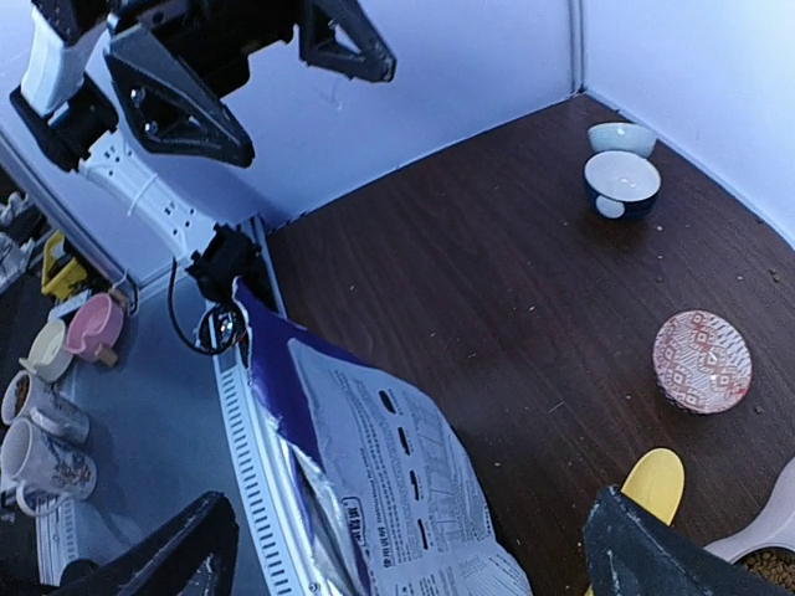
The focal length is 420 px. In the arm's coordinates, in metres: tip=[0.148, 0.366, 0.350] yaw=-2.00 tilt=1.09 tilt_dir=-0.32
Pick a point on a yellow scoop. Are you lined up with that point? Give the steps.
Yellow scoop: at (655, 481)
Where the gripper would land if it went straight down: (477, 556)
Gap right in the picture ≈ 0.166 m
Gap up in the picture ≈ 0.044 m
Picture right, in the arm's axes = (cos(yaw), sin(yaw)) = (cos(-2.00), sin(-2.00)) = (-0.416, -0.909)
Picture up, in the arm's axes = (-sin(yaw), cos(yaw)) = (0.909, -0.416)
Move = gap right × picture right + gap up × picture up = 0.166 × (-0.416, -0.909) + 0.044 × (0.909, -0.416) = (-0.029, -0.169) m
Target = tip + move = (0.148, 0.366) + (-0.029, -0.169) = (0.119, 0.197) m
Length of the move = √((-0.029)² + (-0.169)²) = 0.171 m
Lined up (within 0.02 m)? 0.171 ≥ 0.02, so no
